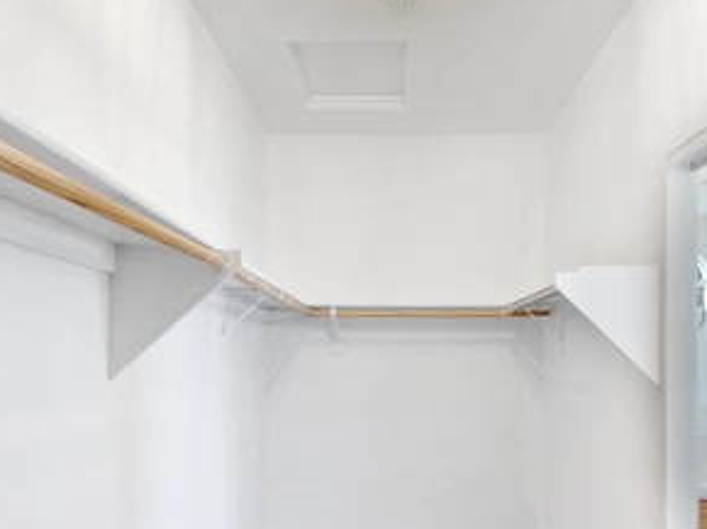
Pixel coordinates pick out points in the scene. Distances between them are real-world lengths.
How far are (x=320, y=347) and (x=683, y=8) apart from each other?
2.57 metres

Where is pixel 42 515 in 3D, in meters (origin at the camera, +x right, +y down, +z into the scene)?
(-0.67, 0.55, 1.45)

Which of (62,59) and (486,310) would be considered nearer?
(62,59)

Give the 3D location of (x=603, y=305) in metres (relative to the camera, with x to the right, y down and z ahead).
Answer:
(0.83, 0.15, 2.24)

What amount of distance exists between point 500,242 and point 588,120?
3.48 feet

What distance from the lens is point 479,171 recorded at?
13.7ft

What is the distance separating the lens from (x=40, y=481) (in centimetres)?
144

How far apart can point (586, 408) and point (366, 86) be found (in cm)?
190

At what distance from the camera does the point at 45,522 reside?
146 centimetres

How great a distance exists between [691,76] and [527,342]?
2.13 m

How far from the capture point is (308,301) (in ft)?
13.5

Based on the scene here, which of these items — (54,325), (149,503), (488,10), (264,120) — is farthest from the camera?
(264,120)

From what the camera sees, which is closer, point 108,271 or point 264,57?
point 108,271

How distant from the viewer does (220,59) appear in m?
3.12

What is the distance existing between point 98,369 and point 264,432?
7.57 feet

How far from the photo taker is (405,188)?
4170mm

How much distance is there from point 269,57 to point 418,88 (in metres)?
0.75

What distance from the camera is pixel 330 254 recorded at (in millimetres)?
4142

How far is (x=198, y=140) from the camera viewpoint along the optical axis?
108 inches

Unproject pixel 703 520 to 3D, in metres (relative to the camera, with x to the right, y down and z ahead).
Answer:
(1.30, 0.96, 2.40)

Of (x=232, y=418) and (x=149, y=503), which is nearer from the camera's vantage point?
(x=149, y=503)

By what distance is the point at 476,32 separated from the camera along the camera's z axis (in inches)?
112

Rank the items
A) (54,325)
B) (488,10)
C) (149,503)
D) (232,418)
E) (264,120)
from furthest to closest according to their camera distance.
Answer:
1. (264,120)
2. (232,418)
3. (488,10)
4. (149,503)
5. (54,325)
